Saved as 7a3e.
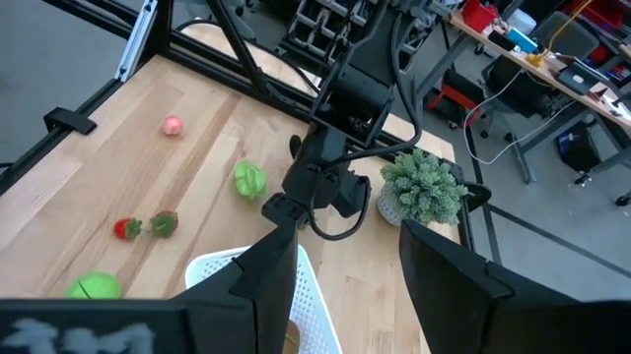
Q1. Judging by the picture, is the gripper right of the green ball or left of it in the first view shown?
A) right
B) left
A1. A

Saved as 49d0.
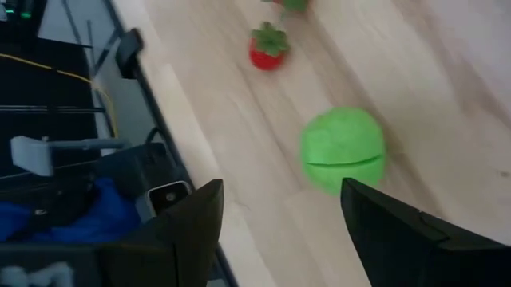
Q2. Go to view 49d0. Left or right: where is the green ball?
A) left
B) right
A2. B

